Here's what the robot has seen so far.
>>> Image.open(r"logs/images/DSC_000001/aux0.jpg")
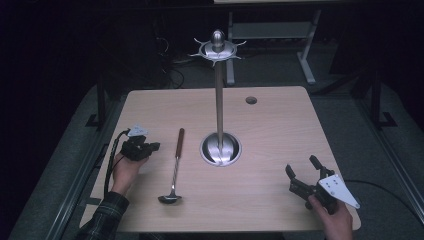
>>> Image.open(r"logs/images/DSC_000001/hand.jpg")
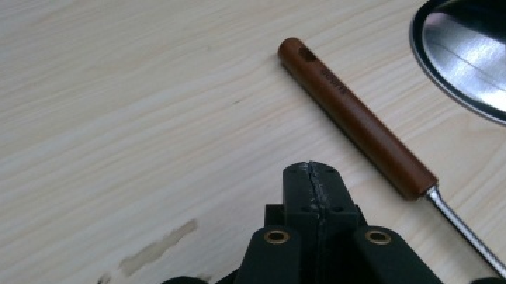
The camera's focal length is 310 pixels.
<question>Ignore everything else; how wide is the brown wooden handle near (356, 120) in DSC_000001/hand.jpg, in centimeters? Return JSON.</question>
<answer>{"value_cm": 1.9}</answer>
